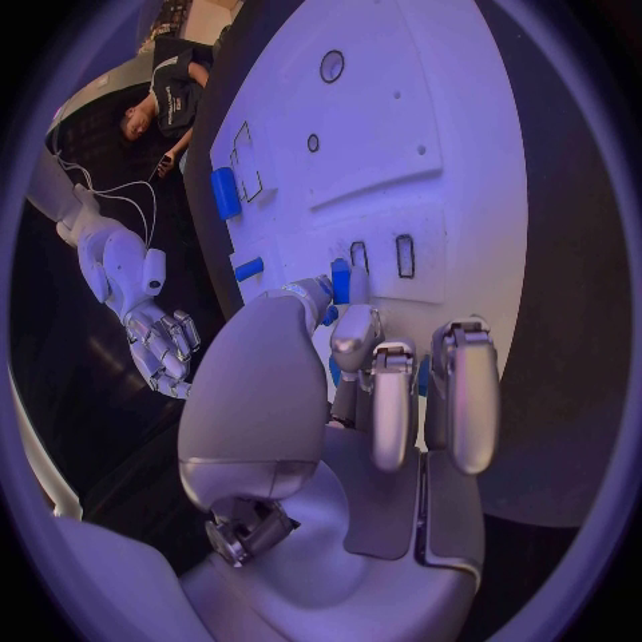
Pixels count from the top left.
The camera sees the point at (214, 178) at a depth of 19.2 cm.
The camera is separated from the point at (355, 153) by 10.0 cm.
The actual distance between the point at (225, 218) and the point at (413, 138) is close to 24.4 cm.
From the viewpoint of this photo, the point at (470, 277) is 9.0 cm away.
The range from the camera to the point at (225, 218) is 22.1 cm.
